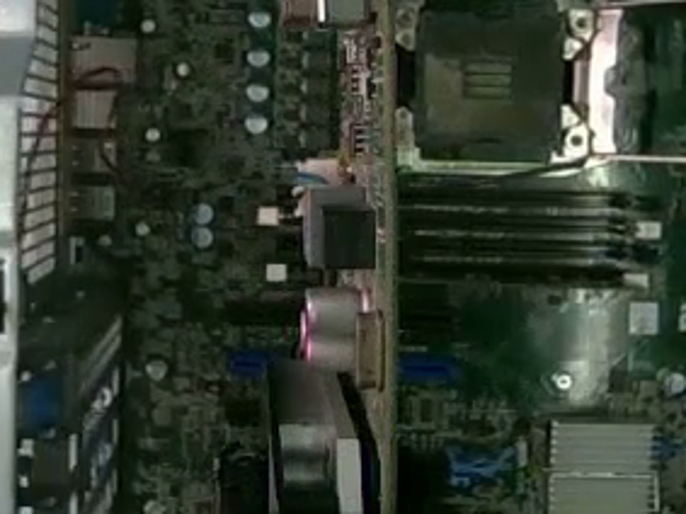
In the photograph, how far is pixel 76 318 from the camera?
0.307 m

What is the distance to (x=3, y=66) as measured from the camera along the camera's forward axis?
22.8 cm

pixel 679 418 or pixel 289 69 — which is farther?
pixel 679 418

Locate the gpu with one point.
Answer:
(359,248)

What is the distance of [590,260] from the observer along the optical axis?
0.390m

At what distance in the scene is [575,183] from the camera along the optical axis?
386 millimetres

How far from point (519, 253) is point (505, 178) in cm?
3.1

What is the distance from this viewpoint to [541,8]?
37.6cm

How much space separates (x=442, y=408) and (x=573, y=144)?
0.387 ft

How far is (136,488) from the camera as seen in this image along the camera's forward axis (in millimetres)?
391

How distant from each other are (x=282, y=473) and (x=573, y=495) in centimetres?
29.9

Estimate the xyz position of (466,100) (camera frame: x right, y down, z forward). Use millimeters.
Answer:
(48, -62, 378)

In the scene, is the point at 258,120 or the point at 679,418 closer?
the point at 258,120

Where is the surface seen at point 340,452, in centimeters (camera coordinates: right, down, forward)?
(0.0, 2.5, 12.4)

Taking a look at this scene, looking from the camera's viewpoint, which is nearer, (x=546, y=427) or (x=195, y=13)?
(x=195, y=13)

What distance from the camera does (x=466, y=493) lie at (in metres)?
0.398

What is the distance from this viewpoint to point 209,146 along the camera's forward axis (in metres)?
0.375

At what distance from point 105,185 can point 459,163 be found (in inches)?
5.47
